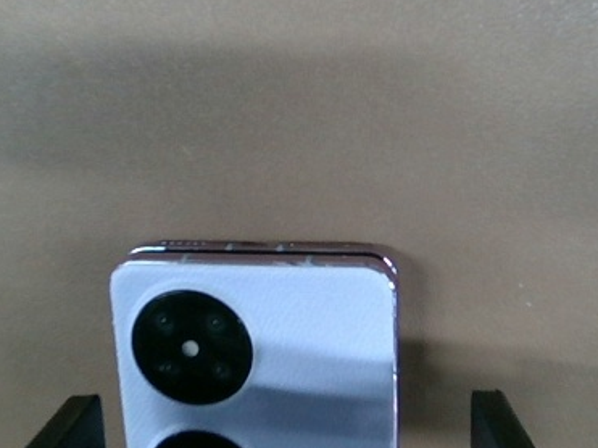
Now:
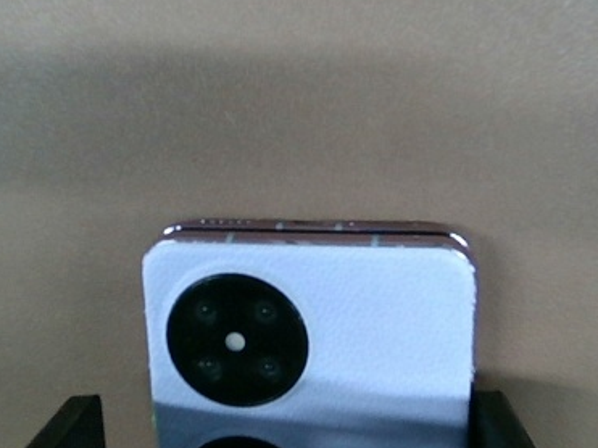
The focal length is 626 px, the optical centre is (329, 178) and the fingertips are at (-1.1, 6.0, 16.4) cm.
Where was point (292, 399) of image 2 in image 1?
[240, 398]
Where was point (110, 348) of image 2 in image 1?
[97, 339]
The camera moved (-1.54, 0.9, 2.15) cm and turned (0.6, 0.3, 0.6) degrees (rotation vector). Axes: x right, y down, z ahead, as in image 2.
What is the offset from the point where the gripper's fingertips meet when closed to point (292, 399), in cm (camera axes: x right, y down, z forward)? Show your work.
Same point in image 1: (240, 398)
Lens distortion: small
Without the rotation = (240, 398) rotated by (-0.6, -0.3, -0.6) degrees = (239, 407)
Shift in x = 239 − 292 = -53 px
Pixels from centre = 239 − 329 = -90 px
Depth = (focal length × move right − pixels from centre × move ahead) ÷ shift = (626 × (-1.54) − (-90) × 2.15) ÷ (-53) = (-964.04 − (-193.5)) ÷ (-53) = -770.54 ÷ (-53) = 14.5 cm
Right of the camera = (x − centre x) × depth ÷ focal length = (292 − 329) × 14.5 ÷ 626 = -0.9 cm
Down from the camera = (y − centre y) × depth ÷ focal length = (399 − 178) × 14.5 ÷ 626 = 5.1 cm
Offset = (right, down, depth) − fingertips = (-0.9, 5.1, 14.5) − (-1.1, 6.0, 16.4) = (0.2, -0.9, -1.9) cm
Between the fingers? maybe
